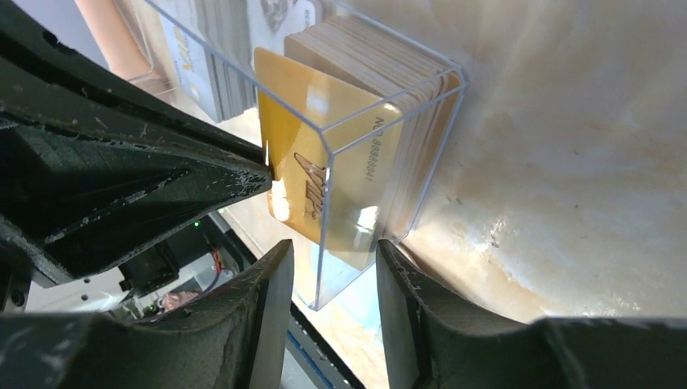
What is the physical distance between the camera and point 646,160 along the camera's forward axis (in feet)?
0.29

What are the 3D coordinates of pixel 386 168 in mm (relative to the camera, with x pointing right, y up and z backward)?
(14, 9, -117)

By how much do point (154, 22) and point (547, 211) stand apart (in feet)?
1.15

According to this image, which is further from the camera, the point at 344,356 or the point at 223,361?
the point at 344,356

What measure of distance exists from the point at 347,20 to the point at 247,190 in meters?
0.08

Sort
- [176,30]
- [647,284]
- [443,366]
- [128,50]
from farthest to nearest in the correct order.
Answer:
[128,50], [176,30], [647,284], [443,366]

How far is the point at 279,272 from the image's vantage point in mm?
107

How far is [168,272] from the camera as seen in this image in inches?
18.77

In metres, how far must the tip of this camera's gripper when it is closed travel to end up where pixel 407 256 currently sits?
0.05

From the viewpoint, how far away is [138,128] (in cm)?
10.8

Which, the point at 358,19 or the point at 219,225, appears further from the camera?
the point at 219,225

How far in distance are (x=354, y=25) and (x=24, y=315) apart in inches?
4.98

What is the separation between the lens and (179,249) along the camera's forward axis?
0.50 m

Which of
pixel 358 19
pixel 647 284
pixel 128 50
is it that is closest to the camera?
pixel 647 284

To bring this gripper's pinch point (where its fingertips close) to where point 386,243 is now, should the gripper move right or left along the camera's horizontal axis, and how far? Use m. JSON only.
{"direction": "right", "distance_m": 0.021}

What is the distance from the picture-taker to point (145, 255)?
0.46 meters

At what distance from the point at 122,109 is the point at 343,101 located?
73 mm

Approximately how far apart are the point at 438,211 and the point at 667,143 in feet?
0.27

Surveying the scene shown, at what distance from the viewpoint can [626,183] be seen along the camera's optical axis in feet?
0.31

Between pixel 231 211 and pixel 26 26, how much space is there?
33.2 cm

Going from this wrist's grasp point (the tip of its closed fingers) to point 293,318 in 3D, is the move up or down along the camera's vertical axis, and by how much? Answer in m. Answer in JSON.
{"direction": "down", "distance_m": 0.127}

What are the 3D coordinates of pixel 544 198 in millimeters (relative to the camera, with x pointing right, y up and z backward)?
(67, 0, -115)

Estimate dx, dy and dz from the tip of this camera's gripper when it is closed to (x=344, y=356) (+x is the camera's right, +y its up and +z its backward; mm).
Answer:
(5, -141, -204)

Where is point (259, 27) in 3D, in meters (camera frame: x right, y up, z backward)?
(-0.043, 0.087, -0.179)

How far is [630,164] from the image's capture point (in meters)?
0.09

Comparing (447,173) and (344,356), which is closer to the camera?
(447,173)

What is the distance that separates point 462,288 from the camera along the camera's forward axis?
0.17 m
